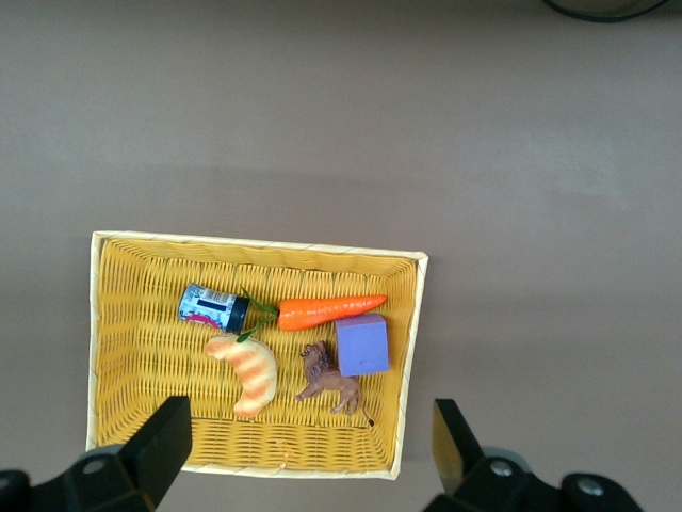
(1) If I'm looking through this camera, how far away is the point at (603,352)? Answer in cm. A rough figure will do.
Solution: Approx. 58 cm.
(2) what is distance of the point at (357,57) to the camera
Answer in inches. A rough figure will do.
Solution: Approx. 21 in.
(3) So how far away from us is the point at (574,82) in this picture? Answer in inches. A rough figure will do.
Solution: Approx. 21 in.
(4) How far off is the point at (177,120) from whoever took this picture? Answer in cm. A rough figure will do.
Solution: Approx. 52 cm.
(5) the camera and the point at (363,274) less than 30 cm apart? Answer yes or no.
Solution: No.
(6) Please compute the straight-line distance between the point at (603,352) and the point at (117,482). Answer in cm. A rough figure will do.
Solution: Approx. 64 cm.
